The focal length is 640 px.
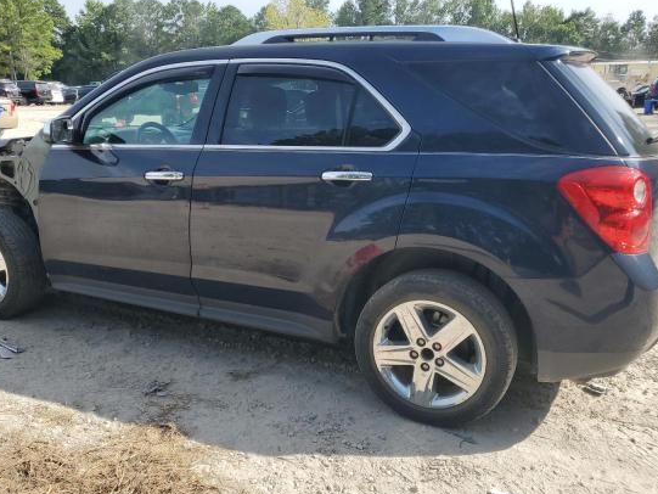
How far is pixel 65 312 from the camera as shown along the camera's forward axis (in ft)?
15.0

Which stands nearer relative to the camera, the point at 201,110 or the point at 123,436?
the point at 123,436

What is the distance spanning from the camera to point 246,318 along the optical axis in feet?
11.6

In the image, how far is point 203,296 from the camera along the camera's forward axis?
3.63 m

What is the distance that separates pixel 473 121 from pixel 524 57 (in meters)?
0.35

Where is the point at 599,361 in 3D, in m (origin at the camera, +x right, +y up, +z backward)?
(1.19, -0.51, -2.82)

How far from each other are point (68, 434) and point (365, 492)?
1.44 m

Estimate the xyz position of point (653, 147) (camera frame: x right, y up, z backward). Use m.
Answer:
(1.52, 0.46, -3.03)

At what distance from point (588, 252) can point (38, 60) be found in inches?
2407

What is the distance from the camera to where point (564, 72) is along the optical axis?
285 cm

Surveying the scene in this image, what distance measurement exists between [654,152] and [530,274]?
88 cm

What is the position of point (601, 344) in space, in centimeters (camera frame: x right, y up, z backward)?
(118, -42, -278)

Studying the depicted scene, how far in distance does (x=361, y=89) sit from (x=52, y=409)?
2250 millimetres

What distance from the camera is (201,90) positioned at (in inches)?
142

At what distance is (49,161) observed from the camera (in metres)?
3.98

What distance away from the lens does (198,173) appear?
3453 millimetres

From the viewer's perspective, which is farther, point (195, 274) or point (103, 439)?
point (195, 274)

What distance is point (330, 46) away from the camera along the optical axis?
3.29 m

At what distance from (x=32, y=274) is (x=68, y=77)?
8261cm

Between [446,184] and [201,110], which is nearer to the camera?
[446,184]

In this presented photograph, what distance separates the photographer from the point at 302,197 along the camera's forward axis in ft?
10.4
